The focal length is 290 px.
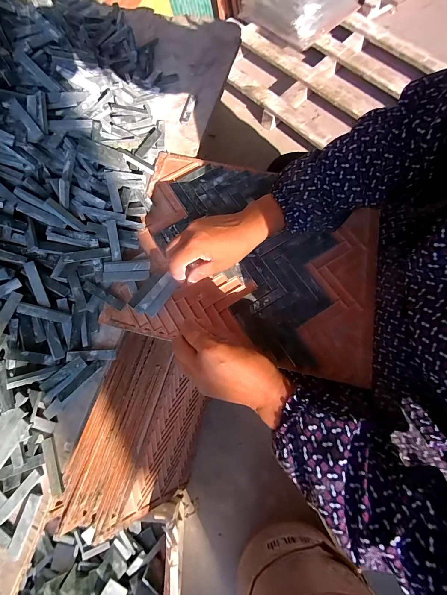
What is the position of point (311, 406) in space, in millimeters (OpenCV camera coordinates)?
(81, 102, 289)

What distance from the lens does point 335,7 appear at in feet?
3.19

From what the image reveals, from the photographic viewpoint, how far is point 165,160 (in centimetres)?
44.6

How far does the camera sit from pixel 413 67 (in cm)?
97.1

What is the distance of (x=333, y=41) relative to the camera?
103.1cm

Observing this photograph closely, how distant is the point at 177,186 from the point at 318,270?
9.67 inches

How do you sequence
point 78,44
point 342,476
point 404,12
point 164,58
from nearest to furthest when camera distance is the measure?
point 342,476, point 78,44, point 164,58, point 404,12

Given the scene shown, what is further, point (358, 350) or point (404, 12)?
point (404, 12)

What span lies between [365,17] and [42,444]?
5.333ft

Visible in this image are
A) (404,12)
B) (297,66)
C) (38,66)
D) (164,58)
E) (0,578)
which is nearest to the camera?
(0,578)

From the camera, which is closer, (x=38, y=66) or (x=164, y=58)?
(x=38, y=66)

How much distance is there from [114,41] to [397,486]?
0.74m

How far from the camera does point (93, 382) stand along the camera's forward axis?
14.49 inches

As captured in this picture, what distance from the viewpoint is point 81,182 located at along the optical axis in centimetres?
37.8

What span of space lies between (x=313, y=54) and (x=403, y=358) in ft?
3.80

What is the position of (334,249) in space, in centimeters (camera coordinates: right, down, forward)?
(15.7, -7.3, 42.5)

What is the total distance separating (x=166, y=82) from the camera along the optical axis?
0.48 metres

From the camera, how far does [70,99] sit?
37.1 cm

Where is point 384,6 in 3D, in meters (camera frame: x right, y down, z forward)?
(0.616, -1.132, 1.085)

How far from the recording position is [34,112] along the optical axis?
0.34m

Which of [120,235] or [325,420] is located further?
[120,235]

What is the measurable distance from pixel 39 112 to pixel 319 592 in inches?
31.07

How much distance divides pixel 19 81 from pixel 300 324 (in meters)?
0.50
